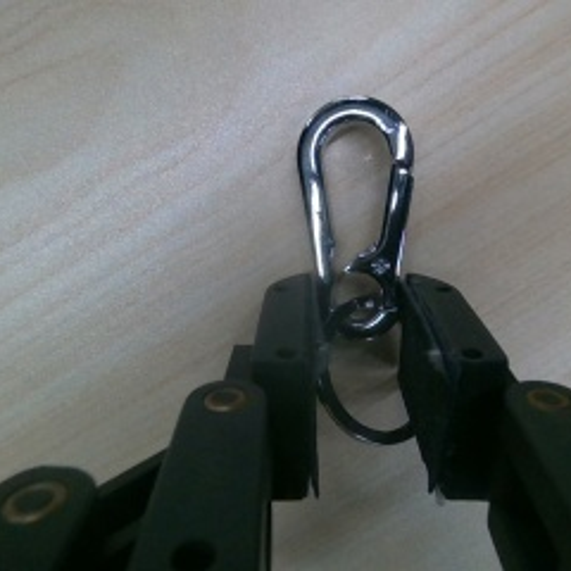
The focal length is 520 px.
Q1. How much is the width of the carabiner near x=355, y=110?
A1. 2 centimeters.

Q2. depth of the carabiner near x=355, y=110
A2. 10 centimeters.

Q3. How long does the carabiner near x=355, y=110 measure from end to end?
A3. 5 centimeters.

